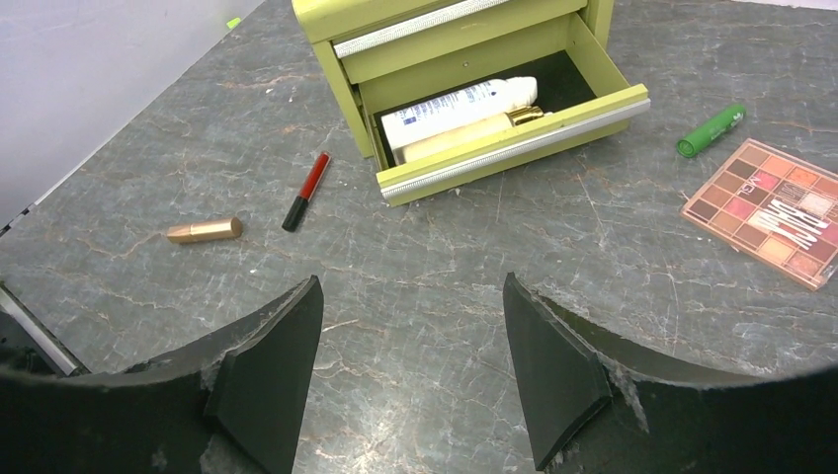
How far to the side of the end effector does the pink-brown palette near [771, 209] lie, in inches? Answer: right 11.4 in
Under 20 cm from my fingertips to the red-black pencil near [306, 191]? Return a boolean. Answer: false
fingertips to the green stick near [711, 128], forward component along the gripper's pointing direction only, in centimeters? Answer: 24.0 cm
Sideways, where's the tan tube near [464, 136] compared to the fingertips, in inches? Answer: right 1.8 in
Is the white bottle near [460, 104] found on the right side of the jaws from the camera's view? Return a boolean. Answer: true
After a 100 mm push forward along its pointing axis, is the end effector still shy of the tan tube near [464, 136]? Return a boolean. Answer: true
